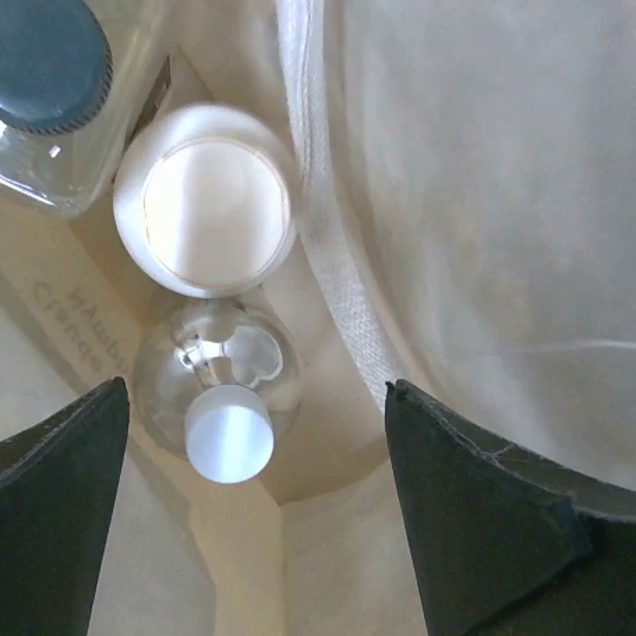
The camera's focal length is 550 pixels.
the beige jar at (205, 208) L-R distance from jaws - Left by 0.015 meters
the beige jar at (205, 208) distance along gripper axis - 0.054 meters
